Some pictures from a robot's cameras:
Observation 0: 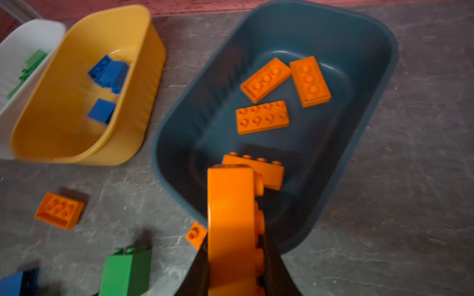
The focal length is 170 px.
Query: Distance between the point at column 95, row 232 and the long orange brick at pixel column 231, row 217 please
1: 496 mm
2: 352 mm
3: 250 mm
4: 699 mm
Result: 3
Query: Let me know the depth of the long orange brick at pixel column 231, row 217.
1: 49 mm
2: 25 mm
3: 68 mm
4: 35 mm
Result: 3
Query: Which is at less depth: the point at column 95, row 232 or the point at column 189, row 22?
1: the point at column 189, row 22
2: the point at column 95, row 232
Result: 2
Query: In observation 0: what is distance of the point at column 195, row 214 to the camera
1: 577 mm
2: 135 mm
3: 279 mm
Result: 2
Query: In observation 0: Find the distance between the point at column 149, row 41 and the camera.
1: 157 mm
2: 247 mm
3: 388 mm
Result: 2
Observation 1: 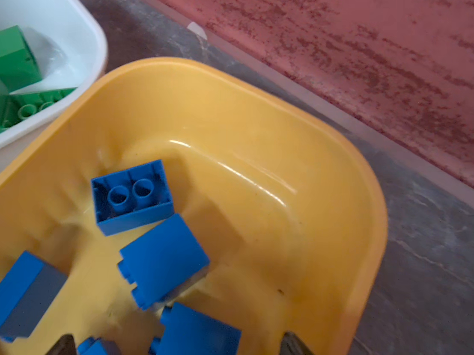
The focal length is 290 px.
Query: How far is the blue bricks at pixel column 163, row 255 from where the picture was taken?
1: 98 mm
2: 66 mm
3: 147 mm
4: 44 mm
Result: 3
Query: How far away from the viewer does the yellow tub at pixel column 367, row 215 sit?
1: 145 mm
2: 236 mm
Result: 1
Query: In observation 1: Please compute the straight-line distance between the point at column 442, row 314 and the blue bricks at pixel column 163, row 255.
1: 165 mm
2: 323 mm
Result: 1
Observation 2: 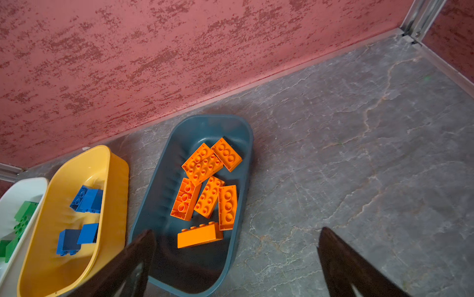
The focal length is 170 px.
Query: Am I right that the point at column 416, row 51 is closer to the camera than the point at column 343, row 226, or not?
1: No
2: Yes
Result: 1
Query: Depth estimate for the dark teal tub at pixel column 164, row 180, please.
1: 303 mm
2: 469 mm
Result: 1
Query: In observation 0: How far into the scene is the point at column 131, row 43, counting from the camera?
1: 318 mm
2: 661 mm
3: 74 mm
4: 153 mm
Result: 1
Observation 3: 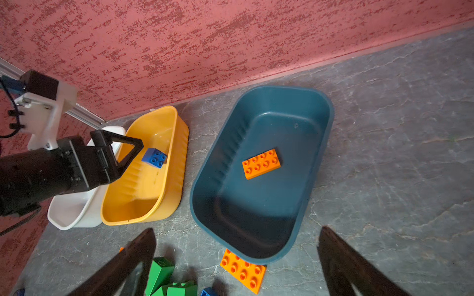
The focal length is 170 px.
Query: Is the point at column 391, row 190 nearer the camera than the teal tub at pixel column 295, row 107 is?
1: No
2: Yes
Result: 2
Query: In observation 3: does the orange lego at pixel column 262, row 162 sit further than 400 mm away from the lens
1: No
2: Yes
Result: 1
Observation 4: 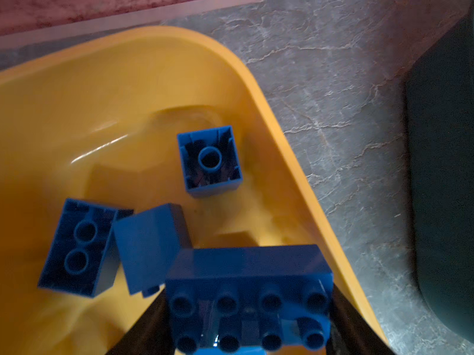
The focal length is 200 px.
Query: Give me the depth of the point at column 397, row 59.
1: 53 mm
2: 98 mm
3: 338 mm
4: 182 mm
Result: 4
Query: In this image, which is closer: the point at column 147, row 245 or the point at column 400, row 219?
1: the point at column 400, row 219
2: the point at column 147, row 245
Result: 2
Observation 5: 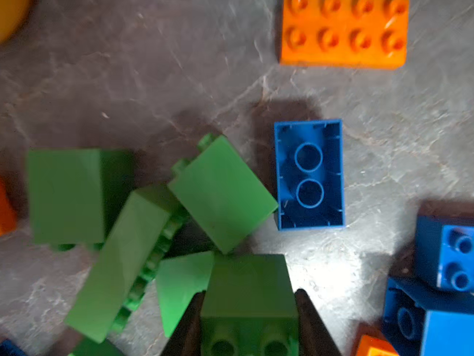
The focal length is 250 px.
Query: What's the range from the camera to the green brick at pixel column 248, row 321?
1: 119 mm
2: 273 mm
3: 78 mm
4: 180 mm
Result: 3
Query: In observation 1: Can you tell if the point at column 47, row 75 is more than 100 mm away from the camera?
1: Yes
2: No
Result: 1
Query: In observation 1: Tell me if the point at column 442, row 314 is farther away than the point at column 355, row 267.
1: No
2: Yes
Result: 2
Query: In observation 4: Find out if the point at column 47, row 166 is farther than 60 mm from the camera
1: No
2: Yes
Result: 2
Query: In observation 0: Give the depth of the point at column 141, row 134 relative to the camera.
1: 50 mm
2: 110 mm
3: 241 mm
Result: 3
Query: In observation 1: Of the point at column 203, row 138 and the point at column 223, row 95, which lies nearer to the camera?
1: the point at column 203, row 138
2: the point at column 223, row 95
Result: 2
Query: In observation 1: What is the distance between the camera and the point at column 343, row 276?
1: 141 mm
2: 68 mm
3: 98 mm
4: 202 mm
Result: 1
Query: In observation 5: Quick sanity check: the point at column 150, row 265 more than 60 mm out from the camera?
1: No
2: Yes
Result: 2
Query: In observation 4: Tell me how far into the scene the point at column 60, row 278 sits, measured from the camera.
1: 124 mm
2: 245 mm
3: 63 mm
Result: 1
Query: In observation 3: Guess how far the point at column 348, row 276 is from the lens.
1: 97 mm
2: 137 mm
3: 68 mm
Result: 3
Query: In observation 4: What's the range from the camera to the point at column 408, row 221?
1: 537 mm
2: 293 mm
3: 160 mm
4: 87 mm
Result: 3
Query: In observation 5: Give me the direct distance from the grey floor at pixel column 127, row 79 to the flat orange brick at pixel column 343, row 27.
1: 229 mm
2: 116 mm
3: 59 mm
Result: 2
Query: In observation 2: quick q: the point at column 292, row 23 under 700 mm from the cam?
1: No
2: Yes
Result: 2
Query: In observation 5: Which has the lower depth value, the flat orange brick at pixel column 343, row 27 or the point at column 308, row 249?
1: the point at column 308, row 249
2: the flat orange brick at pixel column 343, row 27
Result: 2
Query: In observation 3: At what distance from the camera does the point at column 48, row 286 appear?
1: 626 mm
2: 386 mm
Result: 2
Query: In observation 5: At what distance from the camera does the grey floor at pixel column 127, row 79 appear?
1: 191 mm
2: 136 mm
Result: 2
